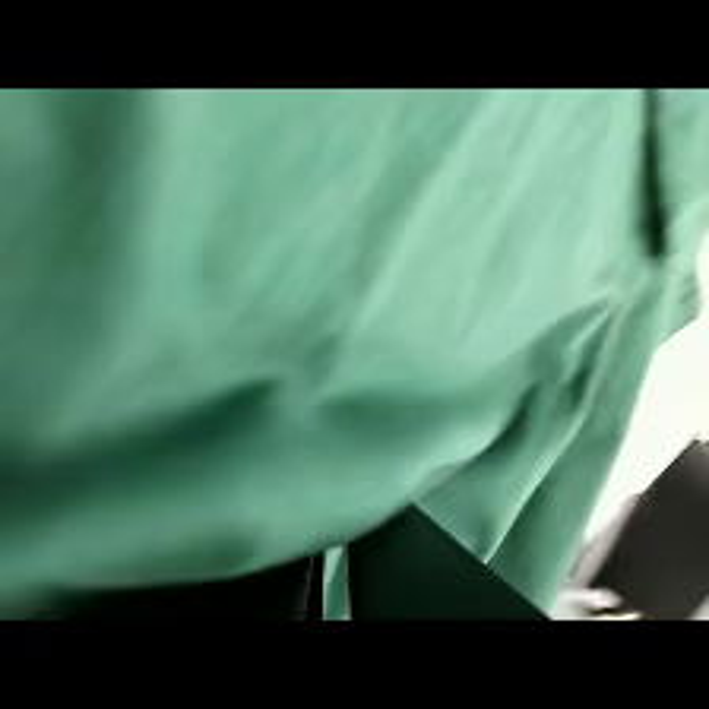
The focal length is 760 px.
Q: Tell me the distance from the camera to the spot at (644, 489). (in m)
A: 0.483 meters
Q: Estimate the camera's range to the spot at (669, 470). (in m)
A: 0.500 meters
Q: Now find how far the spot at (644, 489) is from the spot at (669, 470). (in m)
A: 0.031 meters
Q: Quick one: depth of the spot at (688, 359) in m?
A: 0.460 meters
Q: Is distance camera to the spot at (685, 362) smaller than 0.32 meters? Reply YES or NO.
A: NO
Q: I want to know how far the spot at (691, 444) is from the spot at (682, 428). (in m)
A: 0.012 meters
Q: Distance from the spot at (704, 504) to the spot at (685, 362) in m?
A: 0.104 meters
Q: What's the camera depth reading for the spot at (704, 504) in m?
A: 0.494 meters
